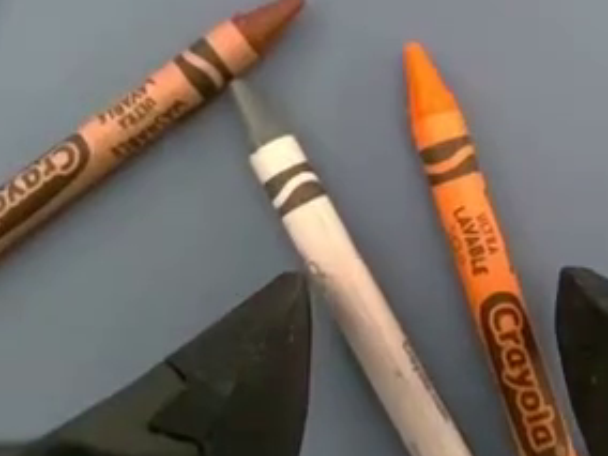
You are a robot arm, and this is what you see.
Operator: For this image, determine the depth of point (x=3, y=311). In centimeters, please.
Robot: 12.3
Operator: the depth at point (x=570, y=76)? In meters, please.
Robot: 0.116
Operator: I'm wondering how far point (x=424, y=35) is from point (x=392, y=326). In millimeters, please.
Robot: 50
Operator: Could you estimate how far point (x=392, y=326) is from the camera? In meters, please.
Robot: 0.114
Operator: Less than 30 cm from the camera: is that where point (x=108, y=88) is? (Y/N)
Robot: Y
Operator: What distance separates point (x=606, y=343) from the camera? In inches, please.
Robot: 3.3
